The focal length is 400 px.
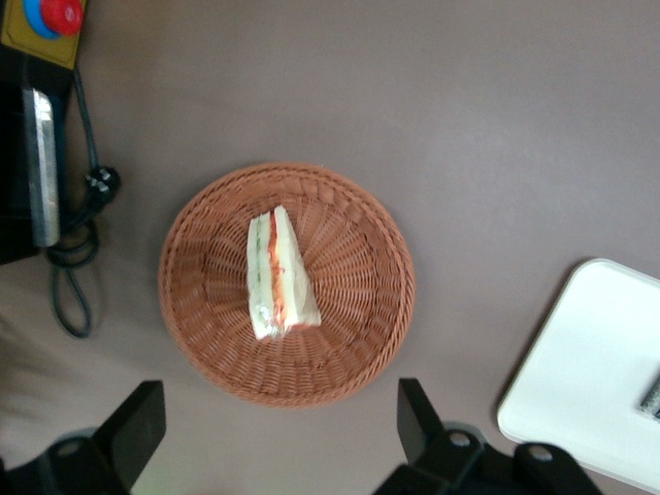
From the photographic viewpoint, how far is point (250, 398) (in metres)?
0.486

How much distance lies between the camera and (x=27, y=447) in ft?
1.874

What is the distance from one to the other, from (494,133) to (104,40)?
464 millimetres

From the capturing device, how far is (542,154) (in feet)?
1.539

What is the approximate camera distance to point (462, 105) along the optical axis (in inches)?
18.15

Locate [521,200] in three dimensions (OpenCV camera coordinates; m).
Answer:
(0.227, -0.063, 0.481)

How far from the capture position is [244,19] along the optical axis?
0.449 m

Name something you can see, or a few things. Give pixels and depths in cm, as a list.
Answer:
- sandwich (276,276): 42.3 cm
- tray (588,381): 52.3 cm

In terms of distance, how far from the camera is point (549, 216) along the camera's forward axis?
48.3 cm

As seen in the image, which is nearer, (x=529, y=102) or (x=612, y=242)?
(x=529, y=102)

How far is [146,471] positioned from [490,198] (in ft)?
1.982

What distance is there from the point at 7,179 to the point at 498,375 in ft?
2.025

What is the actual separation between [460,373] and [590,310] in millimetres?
181

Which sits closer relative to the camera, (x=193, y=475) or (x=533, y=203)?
(x=533, y=203)

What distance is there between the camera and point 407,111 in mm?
464

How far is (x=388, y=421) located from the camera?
0.546 meters

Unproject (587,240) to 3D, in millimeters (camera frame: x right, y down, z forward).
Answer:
(312, -15, 488)

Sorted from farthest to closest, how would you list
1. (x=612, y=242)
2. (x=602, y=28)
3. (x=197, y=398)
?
1. (x=197, y=398)
2. (x=612, y=242)
3. (x=602, y=28)
